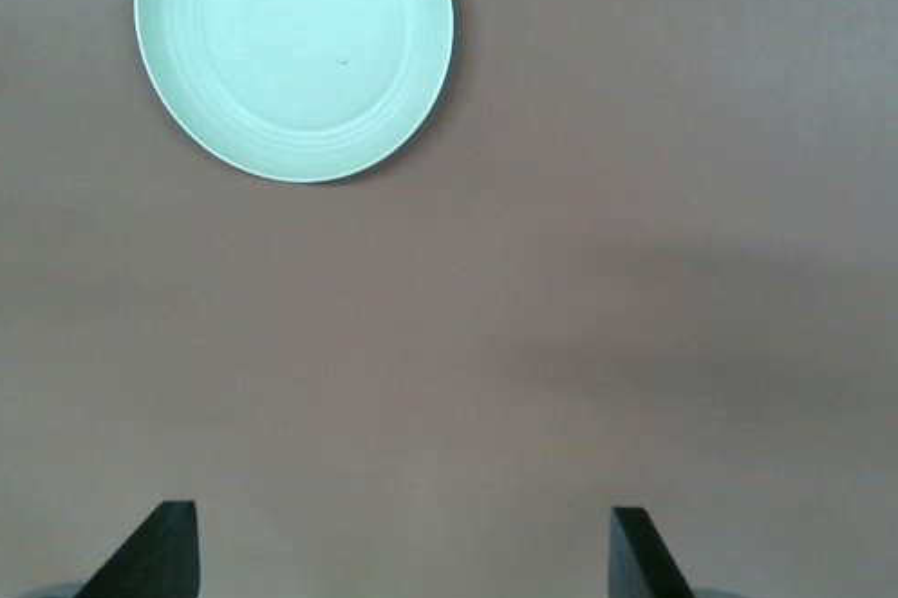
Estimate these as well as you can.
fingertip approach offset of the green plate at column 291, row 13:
14.5 in
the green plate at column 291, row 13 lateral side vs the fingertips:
Left
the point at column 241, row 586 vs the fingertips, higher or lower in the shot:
Lower
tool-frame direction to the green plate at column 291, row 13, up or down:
Up
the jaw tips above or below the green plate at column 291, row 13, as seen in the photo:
Below
